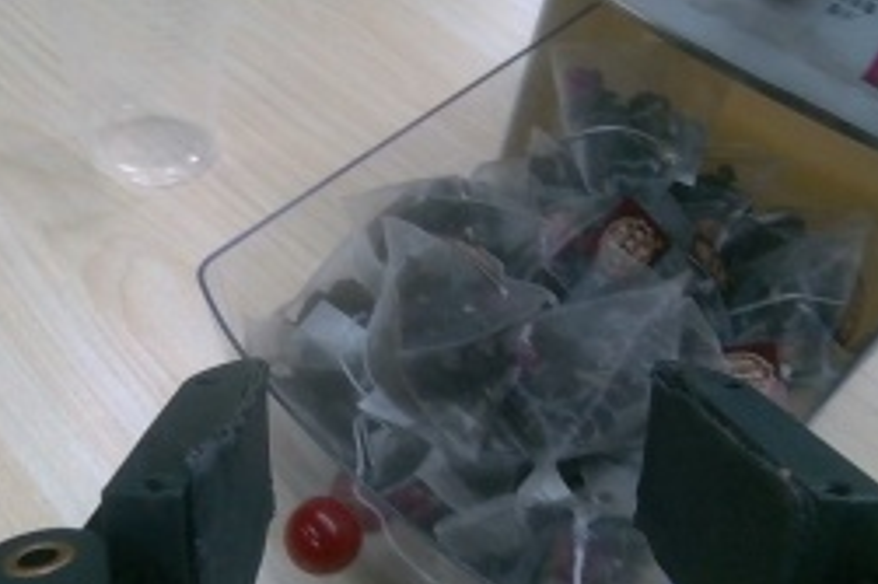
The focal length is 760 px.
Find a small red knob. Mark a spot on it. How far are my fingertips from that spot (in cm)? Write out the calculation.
Where the fingertips would meet: pixel (447, 404), depth ≈ 11.2 cm
Small red knob: pixel (323, 533), depth ≈ 16.5 cm
Ahead = object depth - fingertip depth = 16.5 - 11.2 = 5.3 cm
Right of the fingertips ≈ -2.3 cm
Down from the fingertips ≈ 3.1 cm
Distance = sqrt(ahead^2 + right^2 + down^2) = sqrt(5.3^2 + (-2.3)^2 + 3.1^2) = 6.6 cm
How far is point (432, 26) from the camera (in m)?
0.398
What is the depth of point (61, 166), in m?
0.284
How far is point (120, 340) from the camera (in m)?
0.235
